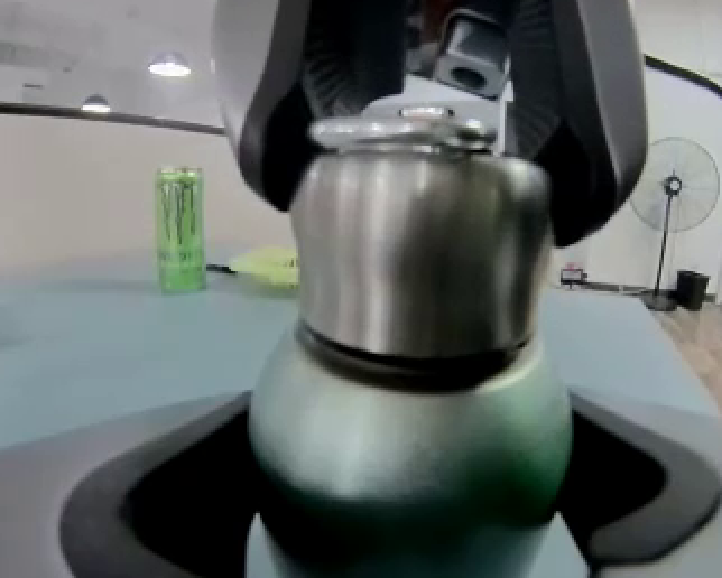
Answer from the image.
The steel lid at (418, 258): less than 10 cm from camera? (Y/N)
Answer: Y
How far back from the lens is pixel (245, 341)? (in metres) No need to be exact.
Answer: around 0.29 m
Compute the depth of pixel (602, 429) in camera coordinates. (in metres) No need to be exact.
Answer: around 0.07 m
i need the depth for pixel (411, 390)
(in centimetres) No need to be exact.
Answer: around 7 cm
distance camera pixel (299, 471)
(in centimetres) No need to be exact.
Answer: around 8 cm
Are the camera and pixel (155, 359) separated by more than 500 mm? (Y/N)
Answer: N
